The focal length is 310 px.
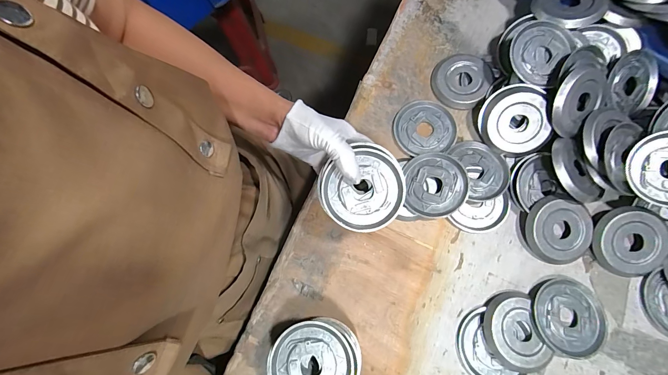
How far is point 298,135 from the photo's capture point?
32.9cm

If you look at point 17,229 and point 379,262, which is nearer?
point 17,229

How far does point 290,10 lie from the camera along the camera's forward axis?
54.05 inches

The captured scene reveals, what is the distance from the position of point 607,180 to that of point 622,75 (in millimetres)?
142

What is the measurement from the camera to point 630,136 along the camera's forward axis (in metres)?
0.38

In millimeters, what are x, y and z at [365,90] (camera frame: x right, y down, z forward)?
(47, -142, 459)

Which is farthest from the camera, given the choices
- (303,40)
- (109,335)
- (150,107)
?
(303,40)

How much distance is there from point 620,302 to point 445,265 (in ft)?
0.70

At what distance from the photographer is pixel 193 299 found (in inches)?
10.65

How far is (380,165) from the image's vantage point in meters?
0.33

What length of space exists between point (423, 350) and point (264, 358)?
0.627ft

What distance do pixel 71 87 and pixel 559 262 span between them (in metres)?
0.50

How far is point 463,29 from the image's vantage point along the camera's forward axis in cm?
47.4

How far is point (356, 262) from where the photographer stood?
1.319 ft

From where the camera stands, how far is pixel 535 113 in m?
0.39

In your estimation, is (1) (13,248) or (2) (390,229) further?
(2) (390,229)

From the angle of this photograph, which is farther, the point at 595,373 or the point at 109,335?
the point at 595,373

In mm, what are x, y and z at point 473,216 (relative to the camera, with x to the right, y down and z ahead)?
(180, 38, 407)

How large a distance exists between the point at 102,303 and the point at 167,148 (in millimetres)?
105

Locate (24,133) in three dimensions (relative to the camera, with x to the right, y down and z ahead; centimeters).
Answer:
(-14.8, -2.6, 15.0)

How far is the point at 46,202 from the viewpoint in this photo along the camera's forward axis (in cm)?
15.3

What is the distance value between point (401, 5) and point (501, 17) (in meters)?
0.15

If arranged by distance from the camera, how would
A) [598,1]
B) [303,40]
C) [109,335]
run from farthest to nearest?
[303,40] > [598,1] > [109,335]
